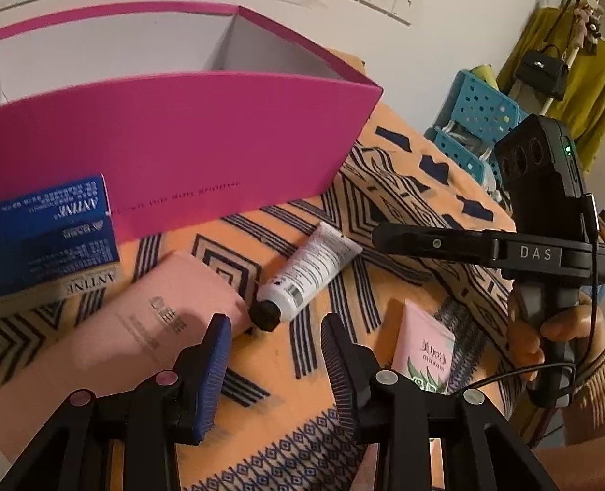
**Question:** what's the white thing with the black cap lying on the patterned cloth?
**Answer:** a small squeeze tube

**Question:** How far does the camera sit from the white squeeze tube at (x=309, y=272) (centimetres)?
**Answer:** 16.9

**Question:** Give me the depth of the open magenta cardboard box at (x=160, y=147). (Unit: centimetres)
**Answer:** 12.4

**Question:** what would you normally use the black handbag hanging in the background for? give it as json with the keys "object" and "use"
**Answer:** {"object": "black handbag", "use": "carrying personal belongings"}

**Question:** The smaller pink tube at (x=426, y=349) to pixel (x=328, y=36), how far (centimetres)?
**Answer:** 50.3

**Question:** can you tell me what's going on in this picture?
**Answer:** black gripper jaws reach over an orange patterned cloth with a big open magenta box, a blue carton and a few squeeze tubes on it, while a hand holds another black device marked das on the right.

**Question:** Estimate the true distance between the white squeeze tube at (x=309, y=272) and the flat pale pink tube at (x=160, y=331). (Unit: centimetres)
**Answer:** 8.7

